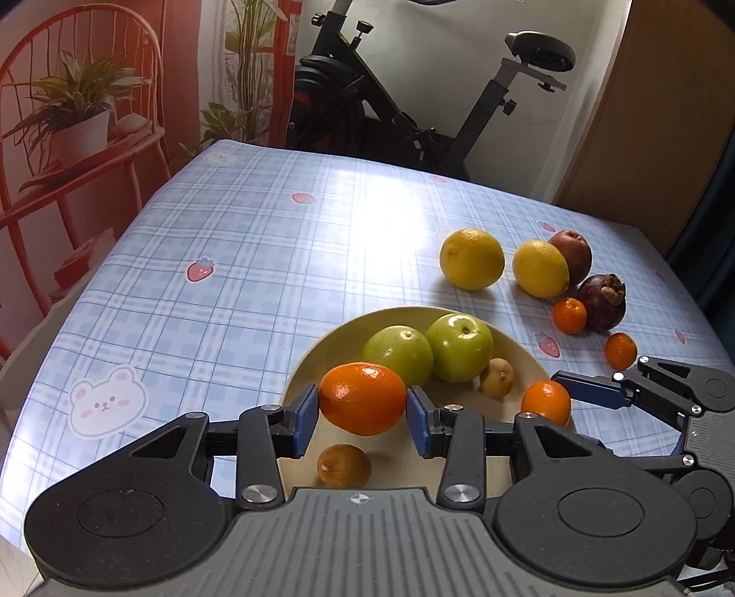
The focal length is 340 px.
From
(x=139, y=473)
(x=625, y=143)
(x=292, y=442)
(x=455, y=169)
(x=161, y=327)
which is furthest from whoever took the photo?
(x=455, y=169)

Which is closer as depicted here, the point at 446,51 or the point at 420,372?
the point at 420,372

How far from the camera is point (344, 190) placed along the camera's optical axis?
377 mm

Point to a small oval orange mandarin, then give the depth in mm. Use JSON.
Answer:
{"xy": [362, 397], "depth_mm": 134}

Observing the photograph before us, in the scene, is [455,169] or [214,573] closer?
[214,573]

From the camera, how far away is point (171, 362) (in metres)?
0.20

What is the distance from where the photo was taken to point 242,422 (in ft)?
0.30

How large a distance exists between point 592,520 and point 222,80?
914mm

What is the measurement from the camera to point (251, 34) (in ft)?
2.01

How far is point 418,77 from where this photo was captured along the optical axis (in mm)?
1009

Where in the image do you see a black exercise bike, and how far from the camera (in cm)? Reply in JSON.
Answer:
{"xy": [367, 106], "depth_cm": 96.3}

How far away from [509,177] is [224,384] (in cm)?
120.4

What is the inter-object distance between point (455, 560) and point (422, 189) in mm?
421

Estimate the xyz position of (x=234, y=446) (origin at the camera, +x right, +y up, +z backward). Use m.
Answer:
(-0.038, -0.039, -0.088)

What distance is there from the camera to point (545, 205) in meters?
0.47

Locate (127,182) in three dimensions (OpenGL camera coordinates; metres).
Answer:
(-0.488, 0.263, -0.547)

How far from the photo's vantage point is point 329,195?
1.187 feet

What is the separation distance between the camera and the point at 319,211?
33.6 centimetres

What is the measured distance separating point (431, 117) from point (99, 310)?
47.65 inches
